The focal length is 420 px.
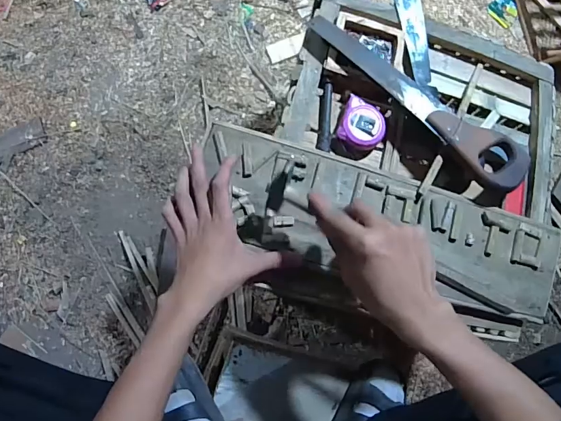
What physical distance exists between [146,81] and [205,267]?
0.63m

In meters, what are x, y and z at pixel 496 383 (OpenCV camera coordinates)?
(0.202, 0.172, 0.338)

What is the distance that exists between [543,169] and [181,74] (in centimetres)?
76.1

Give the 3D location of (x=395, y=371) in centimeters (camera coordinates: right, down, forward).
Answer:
(19.6, 28.3, 67.3)

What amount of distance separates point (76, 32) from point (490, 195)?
0.97 m

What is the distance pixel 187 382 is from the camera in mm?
597

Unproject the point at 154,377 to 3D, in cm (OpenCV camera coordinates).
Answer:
(-11.4, 15.9, 35.8)

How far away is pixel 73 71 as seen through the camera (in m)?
0.88

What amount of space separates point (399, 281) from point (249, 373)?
37.7cm

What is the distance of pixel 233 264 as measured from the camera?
1.410ft

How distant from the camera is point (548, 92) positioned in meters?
0.53

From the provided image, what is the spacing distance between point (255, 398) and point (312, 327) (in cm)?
26.2

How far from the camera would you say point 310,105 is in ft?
1.69

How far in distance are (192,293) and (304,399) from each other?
0.37 metres

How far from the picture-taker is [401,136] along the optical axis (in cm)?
53.6

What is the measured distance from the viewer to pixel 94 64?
2.909 ft

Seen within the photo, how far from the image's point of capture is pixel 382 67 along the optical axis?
1.670 feet

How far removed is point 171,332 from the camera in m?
0.38
